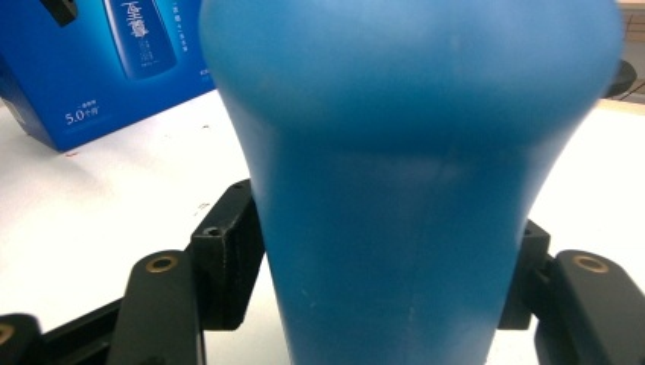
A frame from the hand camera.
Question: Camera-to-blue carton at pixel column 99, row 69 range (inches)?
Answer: Approx. 13.4 inches.

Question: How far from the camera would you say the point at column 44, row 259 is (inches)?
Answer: Approx. 8.7 inches.

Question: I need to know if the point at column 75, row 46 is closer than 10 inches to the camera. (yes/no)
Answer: No.

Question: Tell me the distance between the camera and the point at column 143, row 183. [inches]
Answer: Approx. 11.4 inches.

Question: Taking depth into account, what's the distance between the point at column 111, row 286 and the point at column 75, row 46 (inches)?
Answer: Approx. 9.9 inches.

